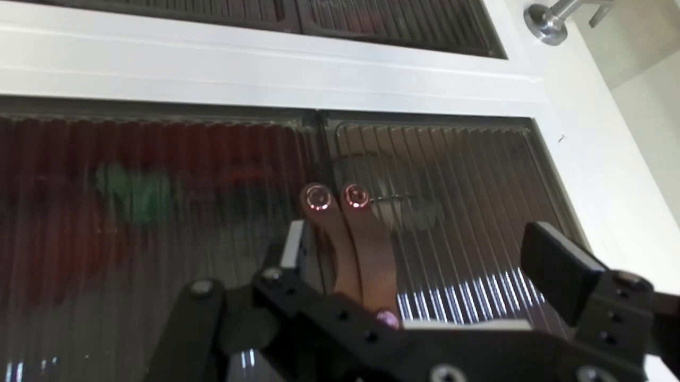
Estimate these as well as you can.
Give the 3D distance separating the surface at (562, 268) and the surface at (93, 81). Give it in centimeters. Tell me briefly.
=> Close to 24.6 cm.
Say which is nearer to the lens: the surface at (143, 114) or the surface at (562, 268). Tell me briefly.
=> The closer one is the surface at (562, 268).
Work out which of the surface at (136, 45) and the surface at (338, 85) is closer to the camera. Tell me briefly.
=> Closer: the surface at (136, 45)
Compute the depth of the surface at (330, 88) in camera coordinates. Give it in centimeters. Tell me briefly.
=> Maybe 27.4 cm.
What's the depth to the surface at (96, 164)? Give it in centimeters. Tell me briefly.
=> Close to 20.6 cm.
